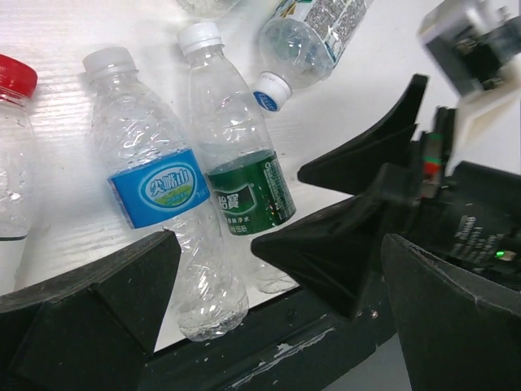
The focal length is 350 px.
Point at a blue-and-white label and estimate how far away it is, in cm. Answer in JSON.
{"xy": [161, 187], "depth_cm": 23.8}
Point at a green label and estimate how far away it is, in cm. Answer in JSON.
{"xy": [247, 181], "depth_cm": 27.8}
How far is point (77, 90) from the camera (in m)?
0.256
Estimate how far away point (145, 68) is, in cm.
28.1
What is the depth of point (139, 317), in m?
0.114
